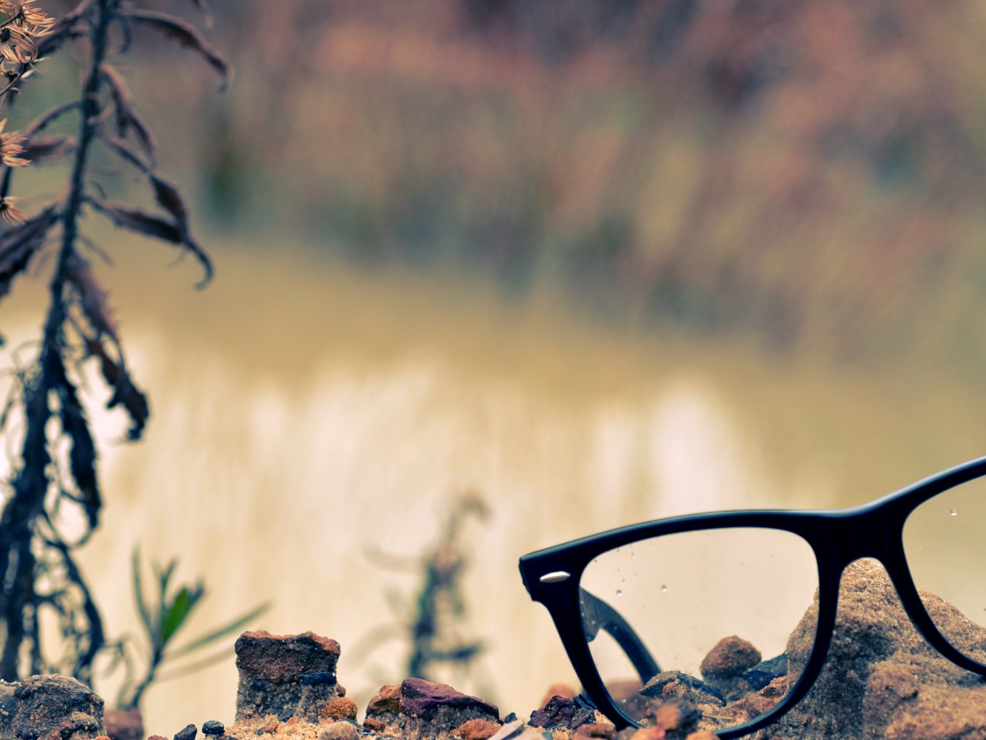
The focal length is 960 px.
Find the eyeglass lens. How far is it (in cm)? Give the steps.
Location: (702, 620)
Edge pixels: (586, 634), (813, 607)
Size in the image = √((813 - 586)² + (634 - 607)²) = 229 px
Physical size ≈ 4.7 cm
Depth = focal length × physical size / size in the image = 960 × 4.7 / 229 = 19.7 cm
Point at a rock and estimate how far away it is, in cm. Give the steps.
Location: (285, 674)
Edge pixels: (238, 678), (335, 669)
Size in the image = √((335 - 238)² + (678 - 669)²) = 97 px
Physical size ≈ 1.9 cm
Depth = focal length × physical size / size in the image = 960 × 1.9 / 97 = 18.8 cm
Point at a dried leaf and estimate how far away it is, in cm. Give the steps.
Location: (80, 449)
Edge pixels: (61, 370), (95, 526)
Size in the image = √((95 - 61)² + (526 - 370)²) = 160 px
Physical size ≈ 4.0 cm
Depth = focal length × physical size / size in the image = 960 × 4.0 / 160 = 24.0 cm
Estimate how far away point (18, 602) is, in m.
0.241
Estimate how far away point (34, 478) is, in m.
0.236
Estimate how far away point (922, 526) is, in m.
0.196
